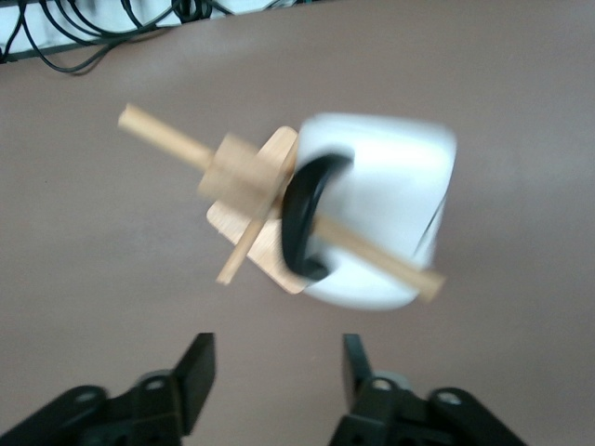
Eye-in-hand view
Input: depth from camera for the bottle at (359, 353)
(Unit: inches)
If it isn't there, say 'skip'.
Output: skip
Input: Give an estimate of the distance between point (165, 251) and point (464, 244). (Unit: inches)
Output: About 16 inches.
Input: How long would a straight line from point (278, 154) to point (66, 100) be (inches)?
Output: About 12 inches.
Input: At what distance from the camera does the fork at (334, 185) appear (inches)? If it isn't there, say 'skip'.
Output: skip
